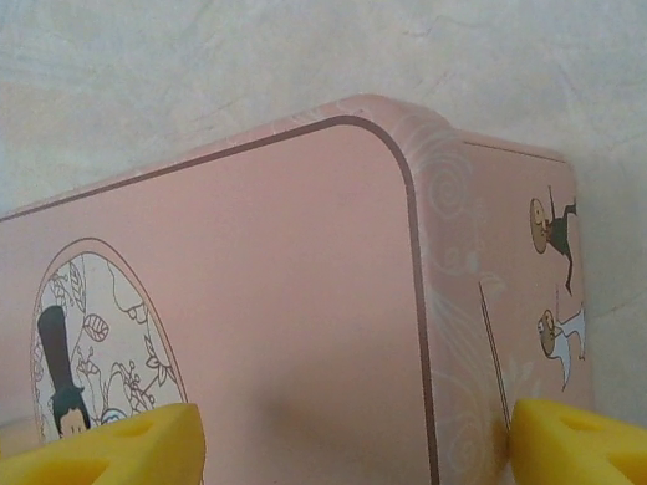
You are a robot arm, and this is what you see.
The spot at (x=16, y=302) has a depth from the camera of 20.0 cm.
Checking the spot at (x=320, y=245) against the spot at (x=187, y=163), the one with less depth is the spot at (x=320, y=245).
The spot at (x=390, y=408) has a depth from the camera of 7.7 cm.
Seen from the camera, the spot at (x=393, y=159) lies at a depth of 7.4 cm.
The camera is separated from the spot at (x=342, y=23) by 18.7 cm.
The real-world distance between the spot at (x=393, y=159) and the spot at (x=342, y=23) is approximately 13.4 cm.
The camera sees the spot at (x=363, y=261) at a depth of 7.9 cm.
